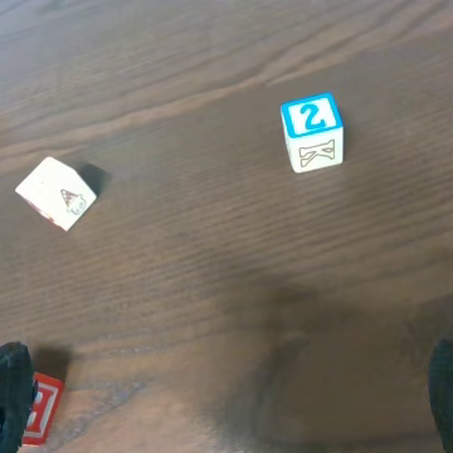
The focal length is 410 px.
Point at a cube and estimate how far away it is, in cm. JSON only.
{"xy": [311, 118], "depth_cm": 22.4}
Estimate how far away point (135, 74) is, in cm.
33.6
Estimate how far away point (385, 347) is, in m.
0.181
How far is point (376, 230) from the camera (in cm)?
21.2
